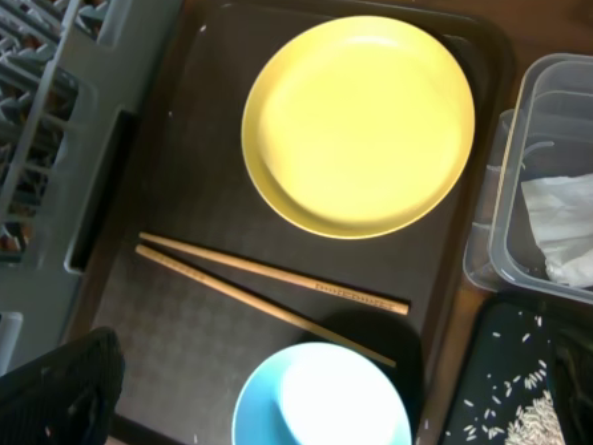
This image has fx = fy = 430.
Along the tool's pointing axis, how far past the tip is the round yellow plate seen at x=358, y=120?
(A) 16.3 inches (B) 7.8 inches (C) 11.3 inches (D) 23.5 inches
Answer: C
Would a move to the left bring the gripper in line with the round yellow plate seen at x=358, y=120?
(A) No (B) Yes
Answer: A
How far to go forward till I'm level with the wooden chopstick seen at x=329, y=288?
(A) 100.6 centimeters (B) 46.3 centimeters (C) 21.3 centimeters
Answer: C
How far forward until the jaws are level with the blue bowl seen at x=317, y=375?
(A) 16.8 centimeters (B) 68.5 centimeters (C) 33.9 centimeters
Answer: A
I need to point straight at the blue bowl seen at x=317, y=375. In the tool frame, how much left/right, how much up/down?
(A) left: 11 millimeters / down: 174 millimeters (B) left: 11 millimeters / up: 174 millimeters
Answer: A
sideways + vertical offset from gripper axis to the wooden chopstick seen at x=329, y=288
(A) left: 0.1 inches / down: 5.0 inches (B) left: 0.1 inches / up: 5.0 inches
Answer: A
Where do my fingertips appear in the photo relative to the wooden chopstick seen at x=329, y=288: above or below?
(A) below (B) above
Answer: A
